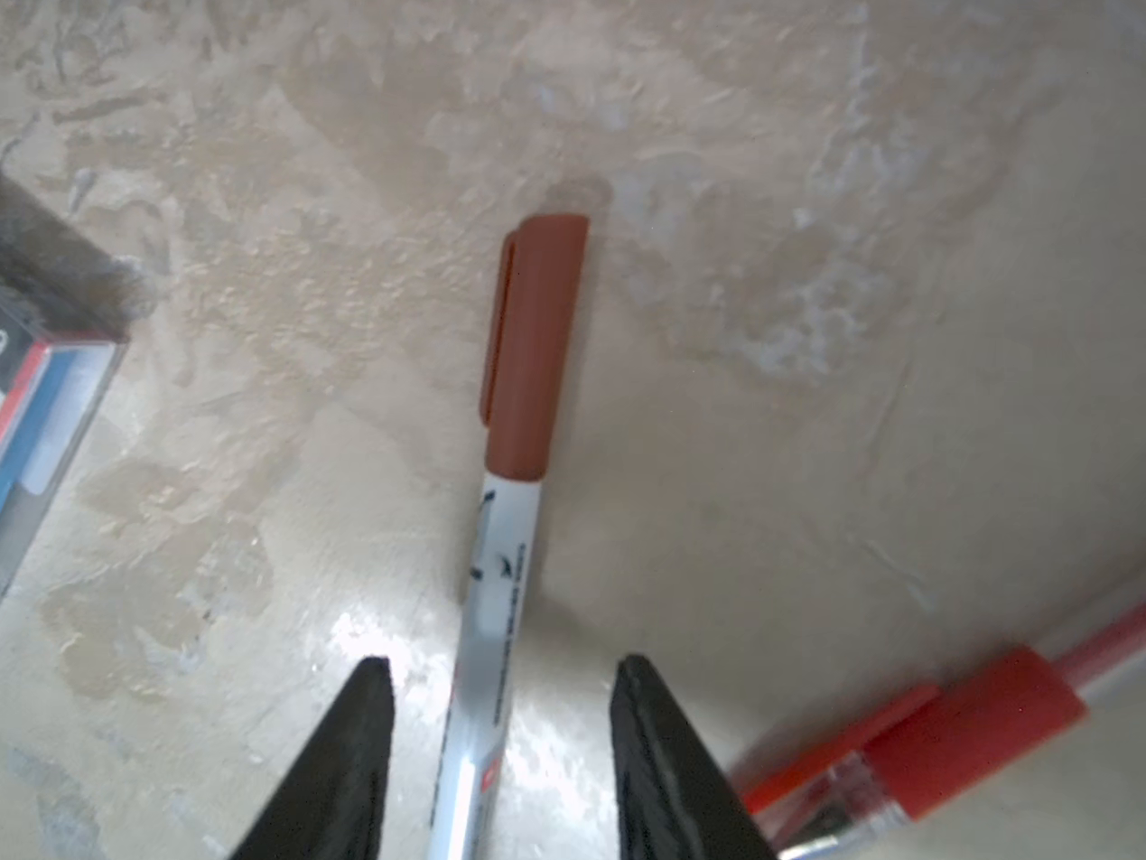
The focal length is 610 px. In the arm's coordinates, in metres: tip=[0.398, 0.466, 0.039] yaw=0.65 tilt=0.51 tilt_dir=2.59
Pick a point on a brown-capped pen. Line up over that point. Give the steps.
Brown-capped pen: at (509, 539)
Going straight down, the gripper lands at: (525, 650)
Gap right in the picture ≈ -0.002 m
Gap up in the picture ≈ 0.020 m
Picture right, in the arm's axes = (cos(yaw), sin(yaw)) = (cos(0.65), sin(0.65)) = (0.796, 0.605)
Picture up, in the arm's axes = (-sin(yaw), cos(yaw)) = (-0.605, 0.796)
Move = gap right * picture right + gap up * picture up = -0.002 * (0.796, 0.605) + 0.020 * (-0.605, 0.796) = (-0.014, 0.015) m
New position = tip + move = (0.398, 0.466) + (-0.014, 0.015) = (0.384, 0.481) m
Distance to move = sqrt((-0.014)^2 + 0.015^2) = 0.021 m
Lined up before the move (within 0.02 m)? 0.021 >= 0.02, so no
